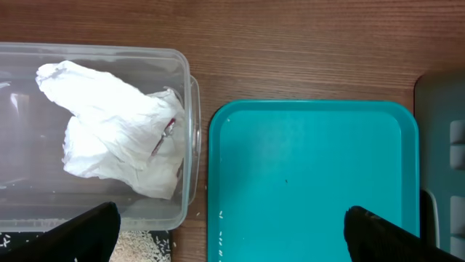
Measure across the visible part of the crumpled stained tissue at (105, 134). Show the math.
Physical span ≈ 13.4 cm
Edges: (94, 176), (120, 79)
Apparent span = √((120 - 94)² + (176 - 79)²) = 100 px
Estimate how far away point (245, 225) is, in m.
0.341
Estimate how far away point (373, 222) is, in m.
0.078
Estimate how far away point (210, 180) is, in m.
0.334
